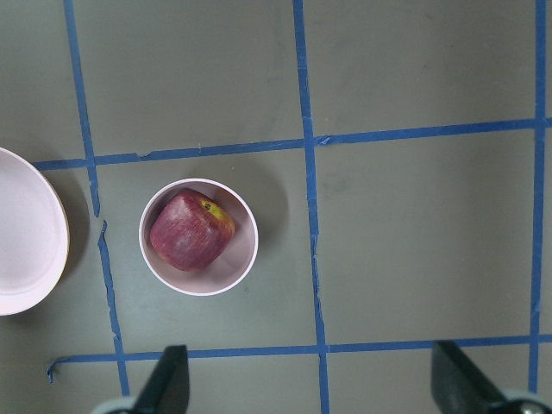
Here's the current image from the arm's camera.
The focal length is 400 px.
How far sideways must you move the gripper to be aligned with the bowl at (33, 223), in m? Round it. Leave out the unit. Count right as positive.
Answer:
-0.29
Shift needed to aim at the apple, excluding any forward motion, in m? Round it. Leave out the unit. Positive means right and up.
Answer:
[-0.09, 0.01]
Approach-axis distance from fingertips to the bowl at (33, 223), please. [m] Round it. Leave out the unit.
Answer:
0.30
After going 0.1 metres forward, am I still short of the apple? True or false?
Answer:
true
